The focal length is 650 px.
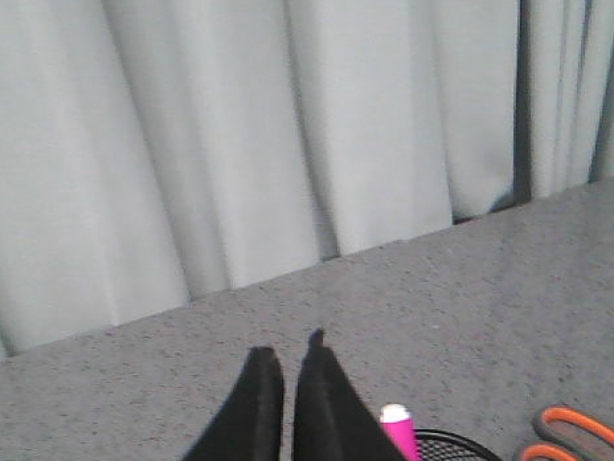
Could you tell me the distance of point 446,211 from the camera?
2.232 ft

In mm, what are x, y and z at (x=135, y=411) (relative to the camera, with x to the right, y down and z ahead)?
(-128, 134, 491)

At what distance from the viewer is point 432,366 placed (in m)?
0.515

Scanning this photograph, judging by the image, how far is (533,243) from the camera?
649mm

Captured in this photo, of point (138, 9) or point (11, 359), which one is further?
point (11, 359)

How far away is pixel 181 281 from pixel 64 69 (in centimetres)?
22.2

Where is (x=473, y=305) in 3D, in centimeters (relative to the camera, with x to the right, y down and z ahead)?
(14.4, 6.5, 57.6)

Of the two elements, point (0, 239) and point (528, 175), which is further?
point (528, 175)

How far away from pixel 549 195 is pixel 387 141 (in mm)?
246

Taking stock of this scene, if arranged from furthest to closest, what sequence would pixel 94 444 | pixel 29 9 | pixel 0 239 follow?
pixel 0 239 > pixel 94 444 > pixel 29 9

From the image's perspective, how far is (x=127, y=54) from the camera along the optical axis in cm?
49.4

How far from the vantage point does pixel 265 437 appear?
8.3 centimetres

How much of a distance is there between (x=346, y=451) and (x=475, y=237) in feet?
1.989

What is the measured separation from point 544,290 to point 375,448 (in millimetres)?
546

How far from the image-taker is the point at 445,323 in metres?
0.556

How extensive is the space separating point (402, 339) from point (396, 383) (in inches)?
1.94

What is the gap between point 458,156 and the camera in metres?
0.697

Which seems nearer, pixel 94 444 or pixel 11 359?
pixel 94 444

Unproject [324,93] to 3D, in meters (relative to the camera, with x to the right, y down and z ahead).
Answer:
(0.016, -0.120, 0.567)

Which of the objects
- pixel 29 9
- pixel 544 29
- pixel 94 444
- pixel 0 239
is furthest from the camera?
pixel 544 29

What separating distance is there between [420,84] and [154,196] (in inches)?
9.89

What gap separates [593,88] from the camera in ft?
2.332

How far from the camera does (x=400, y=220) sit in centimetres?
65.4
